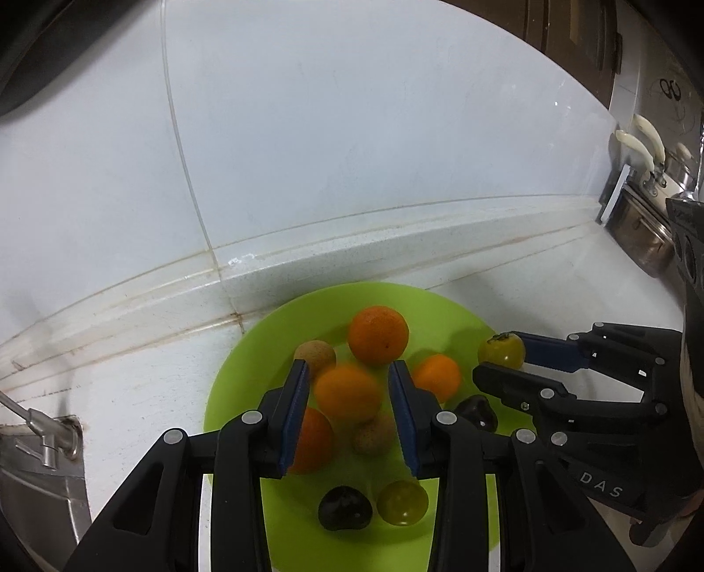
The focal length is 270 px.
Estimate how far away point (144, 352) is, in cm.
18.8
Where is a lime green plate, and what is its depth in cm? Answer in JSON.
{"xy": [246, 352], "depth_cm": 17.3}
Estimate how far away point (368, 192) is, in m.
0.199
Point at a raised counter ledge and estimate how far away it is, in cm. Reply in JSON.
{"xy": [352, 250], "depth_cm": 21.9}
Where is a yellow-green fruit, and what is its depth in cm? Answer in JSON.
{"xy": [402, 502], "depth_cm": 10.7}
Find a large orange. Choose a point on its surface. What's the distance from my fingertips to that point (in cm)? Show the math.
Where the fingertips would meet: pixel (349, 368), depth ≈ 13.1 cm
Large orange: pixel (378, 334), depth ≈ 16.6 cm
Ahead = object depth − fingertip depth = 16.6 − 13.1 = 3.5 cm
Right of the fingertips ≈ 1.8 cm
Down from the fingertips ≈ -1.3 cm
Total distance = √(ahead² + right² + down²) = √(3.5² + 1.8² + (-1.3)²) = 4.1 cm
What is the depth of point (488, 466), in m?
0.061
